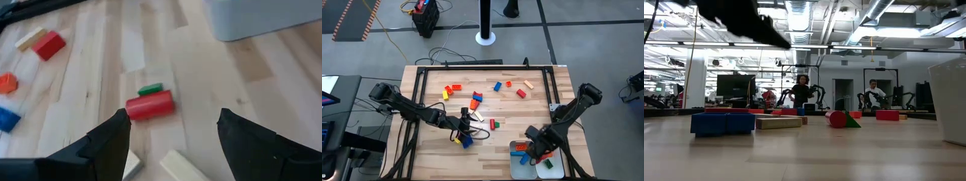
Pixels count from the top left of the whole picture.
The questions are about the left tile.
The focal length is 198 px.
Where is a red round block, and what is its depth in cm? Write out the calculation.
Location: (148, 105)
Opposite edges: (147, 94), (153, 118)
Span in pixels = sqrt((153 - 147)^2 + (118 - 94)^2) = 25 px
Actual span: about 3.2 cm
Distance from the camera = focal length * actual span / span in pixels = 198 * 3.2 / 25 = 25.3 cm
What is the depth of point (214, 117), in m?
0.25
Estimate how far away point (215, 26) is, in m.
0.31
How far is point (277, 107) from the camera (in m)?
0.24
